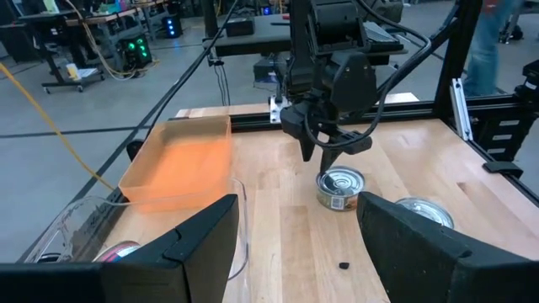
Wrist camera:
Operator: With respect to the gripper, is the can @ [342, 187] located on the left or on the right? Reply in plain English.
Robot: Measured against the claw, the can @ [342, 187] lies right.
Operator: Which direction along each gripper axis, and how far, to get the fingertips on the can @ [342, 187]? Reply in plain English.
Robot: In the end effector's own frame, reaching the can @ [342, 187] takes a move of 11.2 cm to the right, 16.1 cm down and 33.2 cm forward.
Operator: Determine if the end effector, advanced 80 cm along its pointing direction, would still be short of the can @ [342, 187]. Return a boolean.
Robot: false
